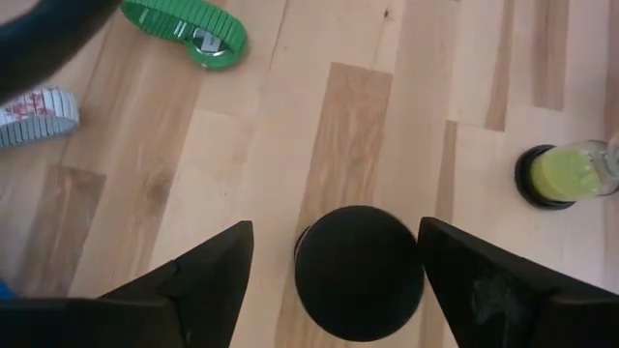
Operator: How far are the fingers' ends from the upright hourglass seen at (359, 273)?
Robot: 15 millimeters
